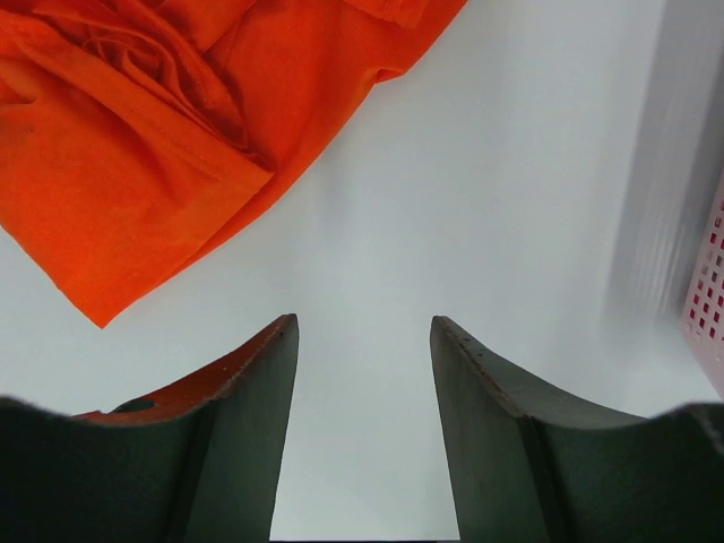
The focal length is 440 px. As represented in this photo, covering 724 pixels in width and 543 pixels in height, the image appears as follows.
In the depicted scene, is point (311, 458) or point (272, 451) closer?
point (272, 451)

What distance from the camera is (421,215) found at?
286 millimetres

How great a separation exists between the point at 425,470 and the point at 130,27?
1.165ft

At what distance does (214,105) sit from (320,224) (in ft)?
0.304

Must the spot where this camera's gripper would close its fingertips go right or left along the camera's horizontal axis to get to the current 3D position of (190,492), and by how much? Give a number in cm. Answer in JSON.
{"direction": "left", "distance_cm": 2.4}

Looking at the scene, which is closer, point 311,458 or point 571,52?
point 571,52

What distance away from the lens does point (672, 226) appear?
0.959 ft

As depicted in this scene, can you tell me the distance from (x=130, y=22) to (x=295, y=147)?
0.103 m

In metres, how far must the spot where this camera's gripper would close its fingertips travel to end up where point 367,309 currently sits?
0.158

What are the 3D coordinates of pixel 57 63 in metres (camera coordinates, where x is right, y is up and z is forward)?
(-0.161, 0.109, 0.226)

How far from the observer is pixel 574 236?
293 mm

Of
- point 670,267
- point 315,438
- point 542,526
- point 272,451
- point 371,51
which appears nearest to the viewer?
point 542,526

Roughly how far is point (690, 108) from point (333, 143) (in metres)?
0.220

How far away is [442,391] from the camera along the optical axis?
13.1 centimetres

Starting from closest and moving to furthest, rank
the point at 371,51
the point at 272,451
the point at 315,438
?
the point at 272,451
the point at 371,51
the point at 315,438

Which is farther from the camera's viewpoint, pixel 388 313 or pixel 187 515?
pixel 388 313

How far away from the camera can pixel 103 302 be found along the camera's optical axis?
0.936 feet

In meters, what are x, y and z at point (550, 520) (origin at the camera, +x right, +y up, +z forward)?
(0.025, -0.034, 0.060)

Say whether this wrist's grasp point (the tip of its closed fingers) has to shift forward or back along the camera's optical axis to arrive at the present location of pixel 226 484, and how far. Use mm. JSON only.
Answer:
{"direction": "back", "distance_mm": 72}

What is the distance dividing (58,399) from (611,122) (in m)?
0.428

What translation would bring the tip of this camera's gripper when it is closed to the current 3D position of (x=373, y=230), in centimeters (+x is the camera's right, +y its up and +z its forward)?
(0.6, 4.6, 13.9)

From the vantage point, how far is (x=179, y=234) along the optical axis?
0.882 ft

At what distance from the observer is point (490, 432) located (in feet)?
0.261

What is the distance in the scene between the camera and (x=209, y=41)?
0.232 m

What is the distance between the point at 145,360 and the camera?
0.316 meters

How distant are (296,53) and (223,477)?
0.744 ft

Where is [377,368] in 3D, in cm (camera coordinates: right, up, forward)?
(0.7, -6.8, 32.3)
